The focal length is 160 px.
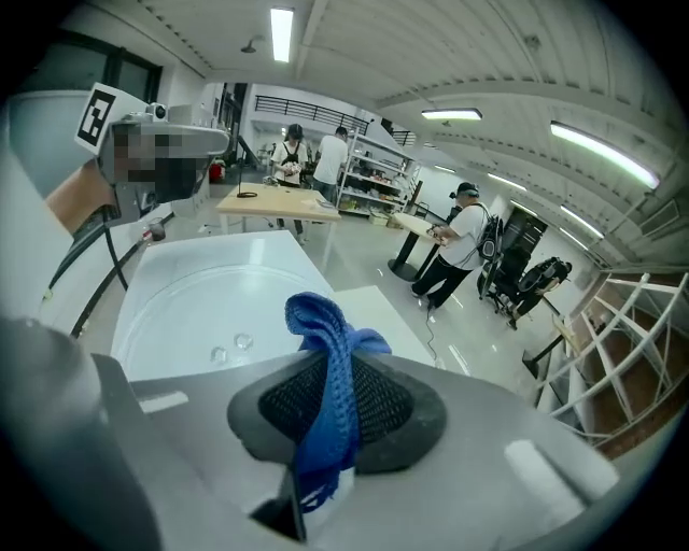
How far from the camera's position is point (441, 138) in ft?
10.004

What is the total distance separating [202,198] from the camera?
2.357m

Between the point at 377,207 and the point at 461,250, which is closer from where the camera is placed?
the point at 461,250

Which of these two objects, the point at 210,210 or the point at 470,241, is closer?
the point at 470,241

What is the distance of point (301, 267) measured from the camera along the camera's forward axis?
0.268 metres

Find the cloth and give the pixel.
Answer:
(328, 378)

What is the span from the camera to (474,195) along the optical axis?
1.192 meters

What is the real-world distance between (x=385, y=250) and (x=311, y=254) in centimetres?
137.6

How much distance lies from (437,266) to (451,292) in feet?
1.255

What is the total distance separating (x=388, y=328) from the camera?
54.0 centimetres

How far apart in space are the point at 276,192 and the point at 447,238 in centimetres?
180.9

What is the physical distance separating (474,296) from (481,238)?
1826 mm

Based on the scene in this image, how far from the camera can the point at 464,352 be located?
145.8 cm

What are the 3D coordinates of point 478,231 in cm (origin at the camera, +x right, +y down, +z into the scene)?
(120.1, -34.6, 116.9)

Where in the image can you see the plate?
(184, 313)

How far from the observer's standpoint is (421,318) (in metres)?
1.723

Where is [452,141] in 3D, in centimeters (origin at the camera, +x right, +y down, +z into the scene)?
(266.8, -315.1, 285.3)

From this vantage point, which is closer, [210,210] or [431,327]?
[431,327]

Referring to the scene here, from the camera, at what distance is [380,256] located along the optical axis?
2591 millimetres
